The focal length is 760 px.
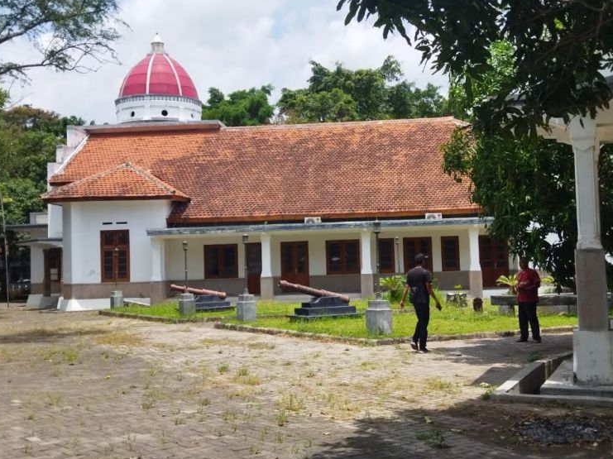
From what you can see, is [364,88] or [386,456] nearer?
[386,456]

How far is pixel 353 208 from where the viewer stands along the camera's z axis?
102ft

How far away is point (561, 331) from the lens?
15563 millimetres

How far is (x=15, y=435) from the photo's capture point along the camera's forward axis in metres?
7.56

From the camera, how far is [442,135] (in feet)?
115

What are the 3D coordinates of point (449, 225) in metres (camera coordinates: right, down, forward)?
(5.61, -0.16, 29.43)

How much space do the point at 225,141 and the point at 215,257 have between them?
7049 millimetres

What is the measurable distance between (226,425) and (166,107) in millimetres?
37158

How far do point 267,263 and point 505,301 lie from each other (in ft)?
41.8

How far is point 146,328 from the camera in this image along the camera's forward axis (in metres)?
20.5

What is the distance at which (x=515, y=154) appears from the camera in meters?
12.8

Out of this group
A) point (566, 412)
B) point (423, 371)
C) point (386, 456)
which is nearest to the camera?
point (386, 456)

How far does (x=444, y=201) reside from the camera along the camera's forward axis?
30595mm

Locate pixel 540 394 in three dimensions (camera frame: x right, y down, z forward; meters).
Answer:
(2.76, 1.94, 8.81)

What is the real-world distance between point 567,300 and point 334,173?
1600cm

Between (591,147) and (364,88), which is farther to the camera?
(364,88)

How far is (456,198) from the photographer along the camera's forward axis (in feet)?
101

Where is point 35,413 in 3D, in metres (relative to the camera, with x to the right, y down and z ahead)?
(-3.06, 2.08, 8.71)

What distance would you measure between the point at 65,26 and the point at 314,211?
13.9 metres

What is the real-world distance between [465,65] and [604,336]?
3617 mm

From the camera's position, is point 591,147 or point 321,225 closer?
point 591,147

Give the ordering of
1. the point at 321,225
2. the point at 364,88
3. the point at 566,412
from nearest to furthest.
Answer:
the point at 566,412 → the point at 321,225 → the point at 364,88

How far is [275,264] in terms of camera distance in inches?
1257
